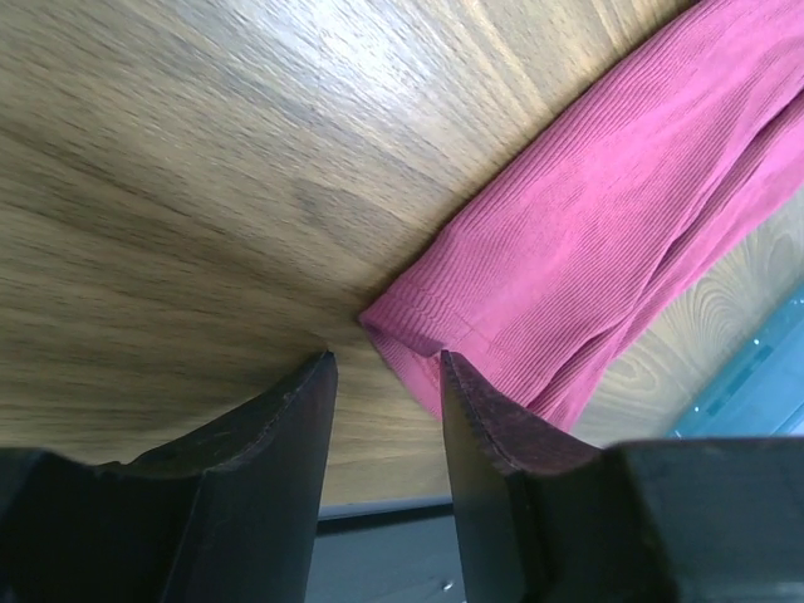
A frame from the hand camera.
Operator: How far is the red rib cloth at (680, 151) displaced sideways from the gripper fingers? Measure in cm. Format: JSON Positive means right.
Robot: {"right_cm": 11.1}
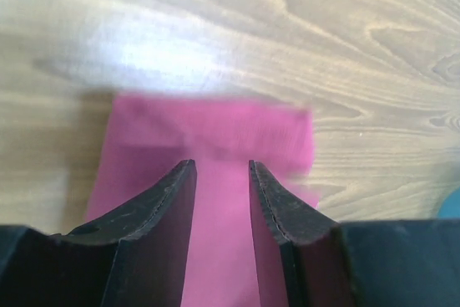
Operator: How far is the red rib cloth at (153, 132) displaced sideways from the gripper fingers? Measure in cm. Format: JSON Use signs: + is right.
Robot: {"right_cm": -3.9}
